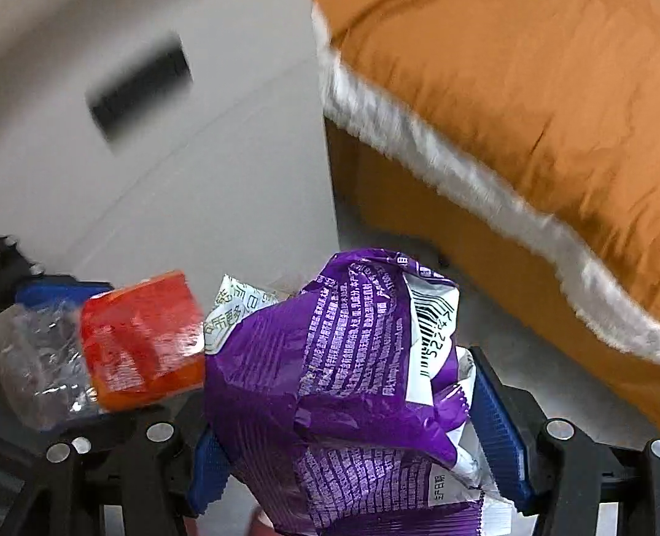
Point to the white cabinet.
(146, 106)

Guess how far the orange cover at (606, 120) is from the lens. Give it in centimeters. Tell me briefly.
Looking through the camera, the orange cover at (606, 120) is about 40.9 cm away.

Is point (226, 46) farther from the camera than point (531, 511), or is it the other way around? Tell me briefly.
Given point (226, 46) and point (531, 511), the farther one from the lens is point (226, 46).

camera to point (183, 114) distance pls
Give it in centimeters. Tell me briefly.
The camera is separated from point (183, 114) by 24.9 cm.

